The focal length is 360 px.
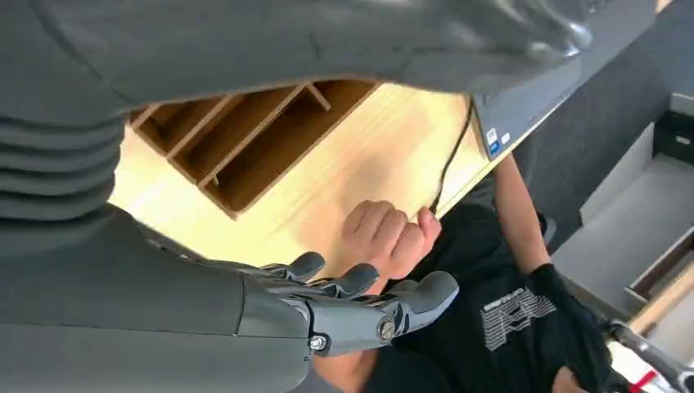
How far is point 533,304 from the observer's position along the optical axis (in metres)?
0.769

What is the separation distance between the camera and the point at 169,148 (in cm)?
22.9

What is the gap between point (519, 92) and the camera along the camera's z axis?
51.8 centimetres

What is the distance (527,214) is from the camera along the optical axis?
0.844m

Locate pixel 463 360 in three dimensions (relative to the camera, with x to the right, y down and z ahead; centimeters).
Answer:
(21.8, 30.5, 66.3)

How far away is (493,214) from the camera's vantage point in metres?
0.856

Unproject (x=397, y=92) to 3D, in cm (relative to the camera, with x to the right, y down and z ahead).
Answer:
(6.1, -13.1, 43.4)

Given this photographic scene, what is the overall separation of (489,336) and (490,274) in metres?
0.149

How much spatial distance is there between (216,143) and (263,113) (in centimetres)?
5.6

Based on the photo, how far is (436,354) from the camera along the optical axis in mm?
672

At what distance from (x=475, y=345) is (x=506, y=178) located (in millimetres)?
393

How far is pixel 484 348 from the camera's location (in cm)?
68.2

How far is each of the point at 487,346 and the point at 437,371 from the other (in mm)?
124

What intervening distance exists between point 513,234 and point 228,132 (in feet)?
2.507

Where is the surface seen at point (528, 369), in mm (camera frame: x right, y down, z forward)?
(343, 324, 666)

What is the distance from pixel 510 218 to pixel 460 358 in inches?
14.03

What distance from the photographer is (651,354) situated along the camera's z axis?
142.7 centimetres

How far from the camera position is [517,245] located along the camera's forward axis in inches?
33.12
